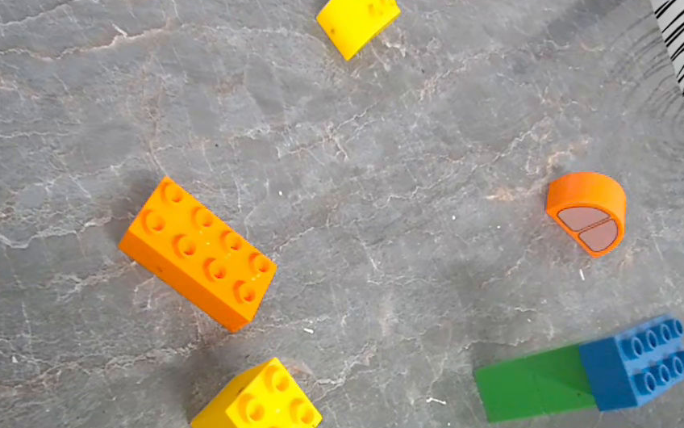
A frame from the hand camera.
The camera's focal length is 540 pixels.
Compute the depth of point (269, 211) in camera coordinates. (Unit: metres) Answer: 0.285m
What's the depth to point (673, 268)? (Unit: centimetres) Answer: 55.9cm
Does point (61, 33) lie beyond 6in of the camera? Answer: yes
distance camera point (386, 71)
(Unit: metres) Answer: 0.392m
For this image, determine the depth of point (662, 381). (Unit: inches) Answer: 10.2in
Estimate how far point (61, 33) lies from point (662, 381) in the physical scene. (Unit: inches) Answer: 12.4in
